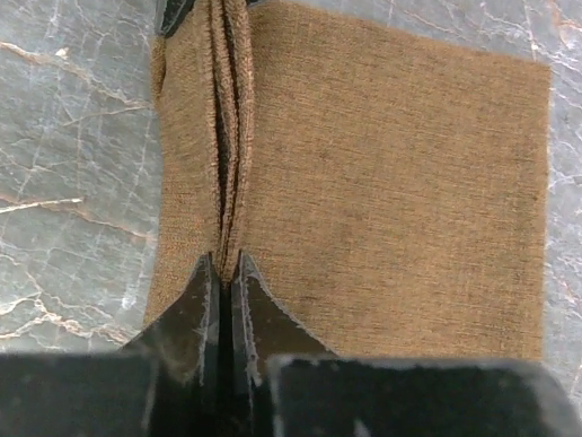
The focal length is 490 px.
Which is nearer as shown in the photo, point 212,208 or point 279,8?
point 212,208

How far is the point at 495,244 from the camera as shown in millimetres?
230

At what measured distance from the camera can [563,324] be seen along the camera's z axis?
0.829 feet

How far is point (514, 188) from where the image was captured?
0.24 meters

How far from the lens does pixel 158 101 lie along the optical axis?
0.18 metres

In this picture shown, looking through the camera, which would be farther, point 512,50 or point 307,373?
point 512,50

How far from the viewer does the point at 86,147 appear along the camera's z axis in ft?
0.57

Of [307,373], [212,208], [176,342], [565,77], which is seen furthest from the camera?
[565,77]

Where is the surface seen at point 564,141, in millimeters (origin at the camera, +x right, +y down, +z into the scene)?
(139, -40, 267)

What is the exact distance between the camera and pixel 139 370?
0.03 metres

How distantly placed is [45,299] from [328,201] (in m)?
0.11

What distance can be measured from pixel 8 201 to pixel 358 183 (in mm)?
135

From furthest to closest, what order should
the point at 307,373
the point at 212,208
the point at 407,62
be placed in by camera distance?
the point at 407,62
the point at 212,208
the point at 307,373

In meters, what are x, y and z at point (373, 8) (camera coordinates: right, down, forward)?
(0.038, -0.098, 0.230)

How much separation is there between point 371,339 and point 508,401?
173 mm

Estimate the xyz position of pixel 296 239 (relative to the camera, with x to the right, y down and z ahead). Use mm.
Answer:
(1, 8, 193)

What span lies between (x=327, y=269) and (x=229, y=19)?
10.3cm

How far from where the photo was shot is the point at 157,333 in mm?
85

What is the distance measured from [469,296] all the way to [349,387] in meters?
0.20

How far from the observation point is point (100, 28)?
18.0cm

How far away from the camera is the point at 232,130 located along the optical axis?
139 mm

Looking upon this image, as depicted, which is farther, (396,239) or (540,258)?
(540,258)

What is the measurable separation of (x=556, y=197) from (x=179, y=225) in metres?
0.19
